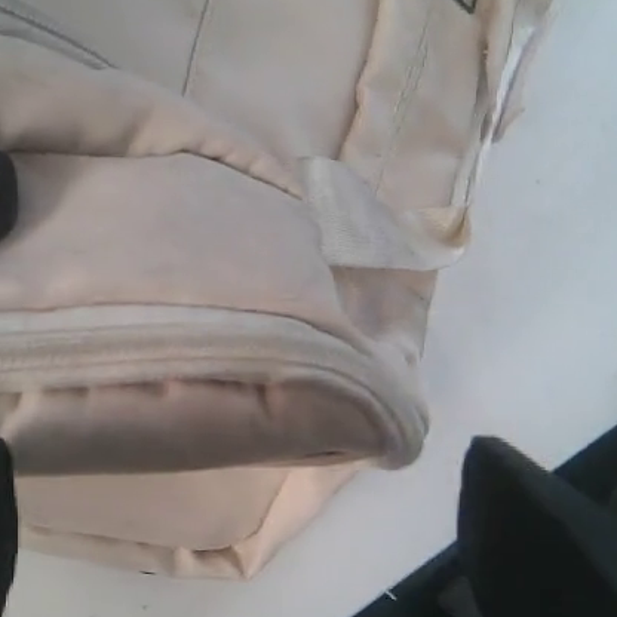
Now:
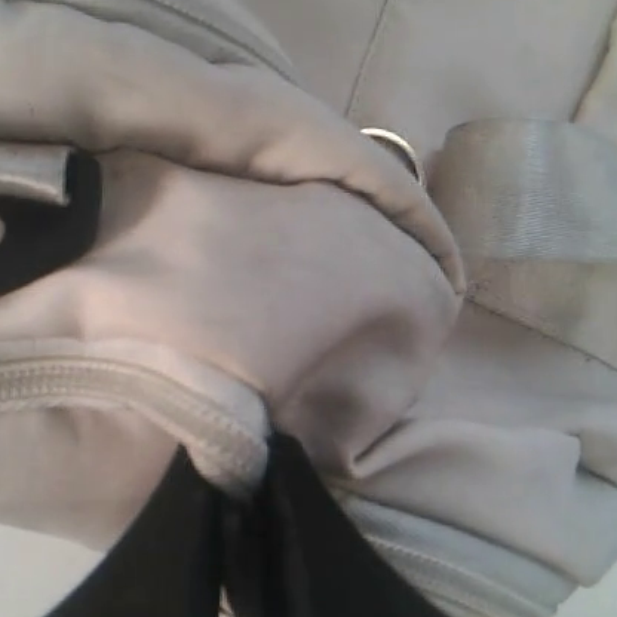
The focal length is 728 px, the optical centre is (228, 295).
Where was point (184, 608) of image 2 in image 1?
on the gripper
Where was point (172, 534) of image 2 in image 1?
on the gripper
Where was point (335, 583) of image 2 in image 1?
on the gripper
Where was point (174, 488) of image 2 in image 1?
on the gripper
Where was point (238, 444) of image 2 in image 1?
moved
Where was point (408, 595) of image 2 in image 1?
on the gripper
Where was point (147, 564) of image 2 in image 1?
on the gripper
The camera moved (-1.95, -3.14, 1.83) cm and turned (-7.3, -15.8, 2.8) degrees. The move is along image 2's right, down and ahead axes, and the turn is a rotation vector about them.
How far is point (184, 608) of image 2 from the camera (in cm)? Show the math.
In image 1: it moves with the camera, so can't triangulate
Depth ~ 7.2 cm
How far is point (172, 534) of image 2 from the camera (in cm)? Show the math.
In image 1: it moves with the camera, so can't triangulate
Depth ~ 8.6 cm
